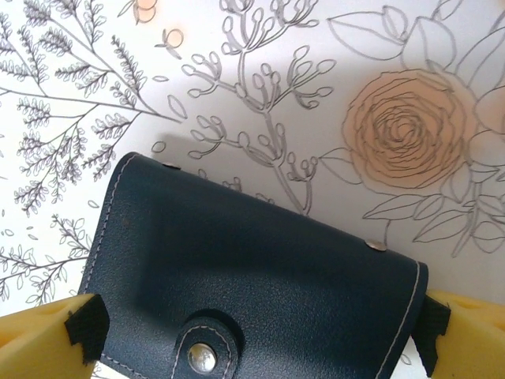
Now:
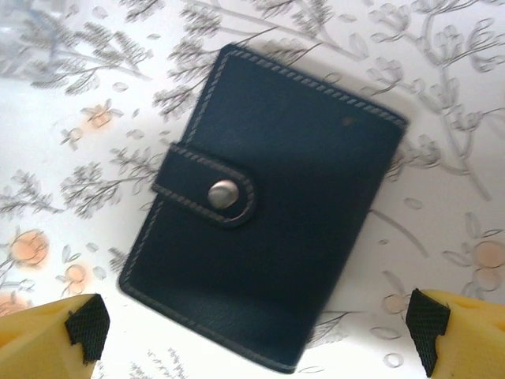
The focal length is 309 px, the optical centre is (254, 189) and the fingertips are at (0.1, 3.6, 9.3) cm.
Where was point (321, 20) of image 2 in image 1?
[136, 87]
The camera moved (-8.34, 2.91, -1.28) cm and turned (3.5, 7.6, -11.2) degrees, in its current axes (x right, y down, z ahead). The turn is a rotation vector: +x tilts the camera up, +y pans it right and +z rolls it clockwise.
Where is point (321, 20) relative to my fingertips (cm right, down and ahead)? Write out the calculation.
Same point in image 1: (136, 87)
Lens distortion: small
Corrected for the turn = (136, 87) rotated by (-3.5, -7.6, 11.2) degrees = (111, 77)
Parallax in x = 111 - 321 = -210 px
Pixels from centre = 111 - 254 = -143 px
Depth = (focal length × move right - pixels from centre × move ahead) / parallax = (309 × (-8.34) - (-143) × (-1.28)) / (-210) = (-2577.06 - 183.04) / (-210) = -2760.1 / (-210) = 13.1 cm
Right of the camera = (x - centre x) × depth / focal length = (321 - 254) × 13.1 / 309 = 2.8 cm
Down from the camera = (y - centre y) × depth / focal length = (20 - 189) × 13.1 / 309 = -7.2 cm
Offset = (right, down, depth) - fingertips = (2.8, -7.2, 13.1) - (0.1, 3.6, 9.3) = (2.7, -10.8, 3.8) cm
Between the fingers? no
